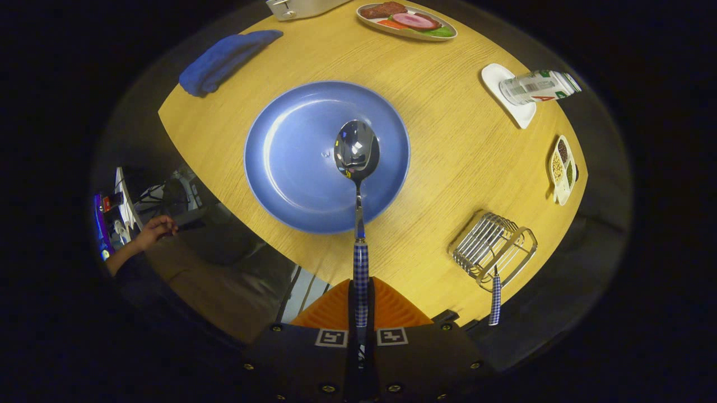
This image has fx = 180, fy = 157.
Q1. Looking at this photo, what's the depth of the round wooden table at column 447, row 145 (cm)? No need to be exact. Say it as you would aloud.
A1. Twenty-two centimetres

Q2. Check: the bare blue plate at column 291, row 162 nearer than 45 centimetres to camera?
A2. Yes

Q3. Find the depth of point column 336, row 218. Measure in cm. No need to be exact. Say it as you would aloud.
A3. Twenty-three centimetres

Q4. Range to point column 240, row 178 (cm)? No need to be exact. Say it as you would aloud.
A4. Twenty-two centimetres

